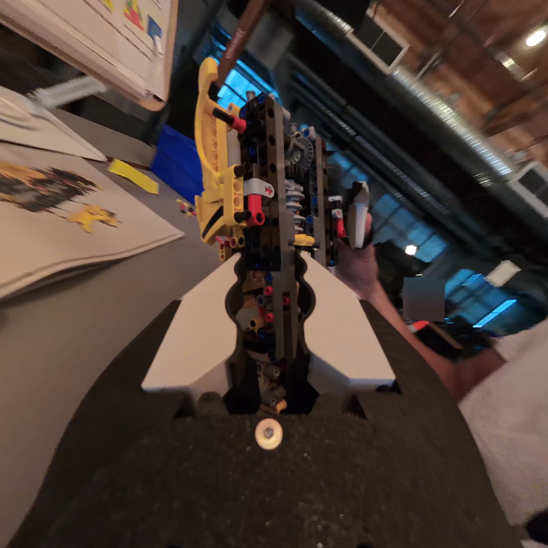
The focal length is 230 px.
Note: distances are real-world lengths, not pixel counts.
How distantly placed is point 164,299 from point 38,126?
0.35 meters

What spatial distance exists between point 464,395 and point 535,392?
88 mm

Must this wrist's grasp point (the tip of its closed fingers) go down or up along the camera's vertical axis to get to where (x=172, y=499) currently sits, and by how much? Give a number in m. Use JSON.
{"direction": "down", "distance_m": 0.055}

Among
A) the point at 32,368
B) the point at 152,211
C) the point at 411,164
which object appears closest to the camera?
the point at 32,368

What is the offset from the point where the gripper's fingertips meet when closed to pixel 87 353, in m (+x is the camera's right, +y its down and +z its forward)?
(-0.126, 0.068, 0.003)

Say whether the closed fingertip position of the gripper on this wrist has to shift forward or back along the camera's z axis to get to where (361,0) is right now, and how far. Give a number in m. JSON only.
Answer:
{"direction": "forward", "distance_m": 0.450}

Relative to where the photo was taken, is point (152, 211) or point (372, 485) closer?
point (372, 485)

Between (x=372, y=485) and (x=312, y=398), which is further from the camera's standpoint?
(x=312, y=398)

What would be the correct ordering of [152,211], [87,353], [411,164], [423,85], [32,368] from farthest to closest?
1. [411,164]
2. [423,85]
3. [152,211]
4. [87,353]
5. [32,368]

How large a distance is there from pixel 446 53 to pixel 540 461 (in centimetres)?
456.8

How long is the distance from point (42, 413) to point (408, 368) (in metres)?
0.17

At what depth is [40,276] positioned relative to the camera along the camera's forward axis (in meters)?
0.16

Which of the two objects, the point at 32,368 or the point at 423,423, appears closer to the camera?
the point at 423,423

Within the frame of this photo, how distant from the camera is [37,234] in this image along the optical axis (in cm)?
18.9

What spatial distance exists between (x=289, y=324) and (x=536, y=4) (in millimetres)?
3946

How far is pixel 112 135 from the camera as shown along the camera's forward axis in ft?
1.77

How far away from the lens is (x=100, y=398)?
0.06 metres

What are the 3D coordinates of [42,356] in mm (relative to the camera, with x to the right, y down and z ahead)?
(-140, 50, 139)

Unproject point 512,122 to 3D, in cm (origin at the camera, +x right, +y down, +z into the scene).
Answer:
(291.2, -185.6, 280.7)

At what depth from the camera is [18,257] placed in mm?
162

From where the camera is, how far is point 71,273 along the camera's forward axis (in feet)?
0.62

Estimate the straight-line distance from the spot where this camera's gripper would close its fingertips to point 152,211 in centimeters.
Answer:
30.9

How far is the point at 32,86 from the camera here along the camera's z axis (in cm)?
224.5

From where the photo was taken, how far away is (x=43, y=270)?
16.4cm

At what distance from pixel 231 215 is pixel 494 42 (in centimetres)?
432.0

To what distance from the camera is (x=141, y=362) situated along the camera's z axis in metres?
0.07

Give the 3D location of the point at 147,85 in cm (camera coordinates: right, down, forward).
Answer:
(-20.1, -30.2, 36.8)
